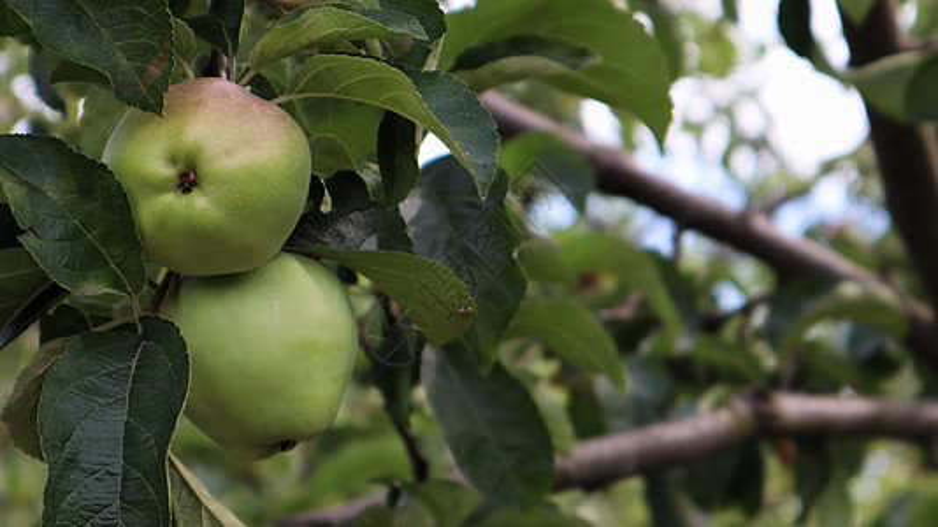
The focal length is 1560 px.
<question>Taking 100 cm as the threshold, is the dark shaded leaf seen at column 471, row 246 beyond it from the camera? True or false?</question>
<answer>False</answer>
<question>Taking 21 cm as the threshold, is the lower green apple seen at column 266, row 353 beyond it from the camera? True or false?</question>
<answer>True</answer>
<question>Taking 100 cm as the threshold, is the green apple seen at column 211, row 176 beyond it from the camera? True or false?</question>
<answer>False</answer>
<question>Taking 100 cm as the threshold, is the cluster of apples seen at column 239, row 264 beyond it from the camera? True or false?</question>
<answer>False</answer>
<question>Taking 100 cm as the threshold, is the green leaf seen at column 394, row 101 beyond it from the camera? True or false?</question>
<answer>False</answer>
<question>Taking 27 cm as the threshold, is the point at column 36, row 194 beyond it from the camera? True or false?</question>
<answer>True</answer>
